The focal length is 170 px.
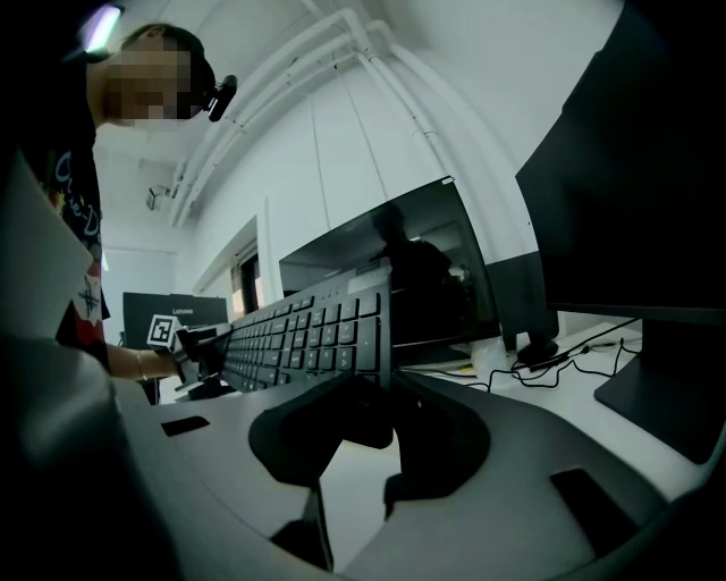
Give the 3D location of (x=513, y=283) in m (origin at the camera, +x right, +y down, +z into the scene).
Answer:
(0.364, -0.016, 0.359)

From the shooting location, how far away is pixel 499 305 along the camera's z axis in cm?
37.8

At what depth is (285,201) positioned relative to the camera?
0.934 meters

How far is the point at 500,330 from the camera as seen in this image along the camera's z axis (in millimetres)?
293

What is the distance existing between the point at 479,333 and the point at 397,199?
1.166 feet

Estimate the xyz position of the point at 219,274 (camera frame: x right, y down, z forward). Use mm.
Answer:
(-1922, -195, 1764)

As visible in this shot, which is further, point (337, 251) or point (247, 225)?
point (247, 225)

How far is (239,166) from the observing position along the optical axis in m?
1.324

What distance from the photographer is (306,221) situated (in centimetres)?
84.7

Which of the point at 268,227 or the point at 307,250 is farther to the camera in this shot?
the point at 268,227

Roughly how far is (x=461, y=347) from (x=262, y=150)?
1985mm

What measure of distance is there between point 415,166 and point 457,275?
0.552 m

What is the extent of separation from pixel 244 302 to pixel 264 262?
895 mm

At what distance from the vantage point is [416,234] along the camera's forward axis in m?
0.369

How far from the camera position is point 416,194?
14.32 inches

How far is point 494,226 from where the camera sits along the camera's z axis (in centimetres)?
46.3

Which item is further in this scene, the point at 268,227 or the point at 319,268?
the point at 268,227
